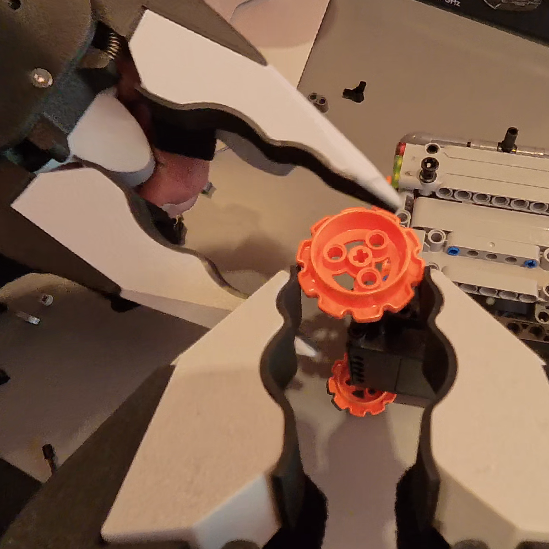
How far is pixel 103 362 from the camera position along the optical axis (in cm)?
31.1

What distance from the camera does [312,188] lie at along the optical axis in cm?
31.7

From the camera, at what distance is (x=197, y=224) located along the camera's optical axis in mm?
331

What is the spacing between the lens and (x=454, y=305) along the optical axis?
0.342 feet

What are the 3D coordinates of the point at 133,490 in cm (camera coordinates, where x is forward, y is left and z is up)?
(7.0, 2.0, -3.3)

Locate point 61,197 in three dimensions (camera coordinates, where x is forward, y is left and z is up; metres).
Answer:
(0.155, 0.062, 0.022)

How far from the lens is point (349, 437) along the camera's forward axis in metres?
0.25

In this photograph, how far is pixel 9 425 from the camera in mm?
312

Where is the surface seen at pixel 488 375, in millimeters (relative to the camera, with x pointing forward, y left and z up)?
(81, -43, -20)

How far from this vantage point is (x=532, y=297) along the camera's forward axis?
159mm

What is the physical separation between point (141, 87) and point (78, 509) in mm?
129

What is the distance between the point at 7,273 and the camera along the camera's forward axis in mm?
258

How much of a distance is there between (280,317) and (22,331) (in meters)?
0.28

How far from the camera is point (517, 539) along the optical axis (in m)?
0.05
